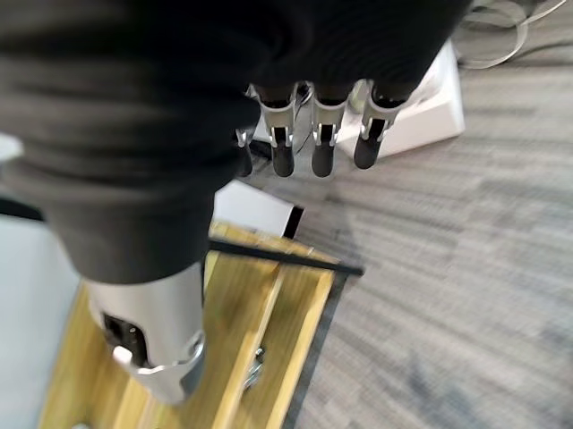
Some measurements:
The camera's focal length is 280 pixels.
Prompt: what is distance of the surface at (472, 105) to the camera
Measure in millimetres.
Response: roughly 605 millimeters

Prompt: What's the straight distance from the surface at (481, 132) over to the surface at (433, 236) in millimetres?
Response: roughly 234 millimeters

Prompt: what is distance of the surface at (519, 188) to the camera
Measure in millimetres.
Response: roughly 525 millimeters

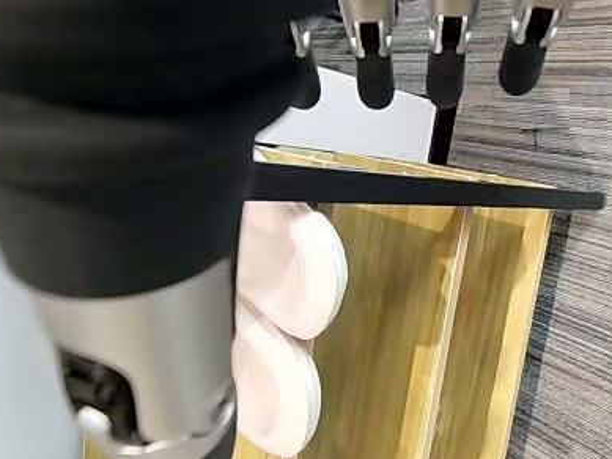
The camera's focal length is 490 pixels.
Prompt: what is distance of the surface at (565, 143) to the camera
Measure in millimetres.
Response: roughly 633 millimeters

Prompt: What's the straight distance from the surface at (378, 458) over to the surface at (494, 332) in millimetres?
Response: roughly 214 millimeters

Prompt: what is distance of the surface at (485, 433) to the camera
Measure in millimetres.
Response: roughly 636 millimeters

